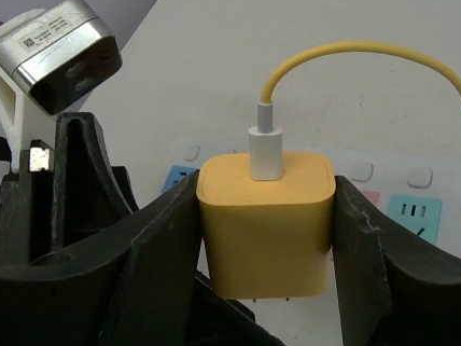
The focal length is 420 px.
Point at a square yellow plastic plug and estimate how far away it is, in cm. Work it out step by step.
Position in the image: (266, 229)
Edges: (203, 225), (330, 225)
Size in the image = 330 - 203 = 127 px
True size ≈ 3.9 cm
Distance = focal length * true size / size in the image = 420 * 3.9 / 127 = 12.9 cm
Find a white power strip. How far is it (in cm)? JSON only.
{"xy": [419, 191], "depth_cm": 28.0}
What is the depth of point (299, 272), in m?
0.14
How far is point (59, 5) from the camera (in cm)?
17.4
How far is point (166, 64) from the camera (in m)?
0.54
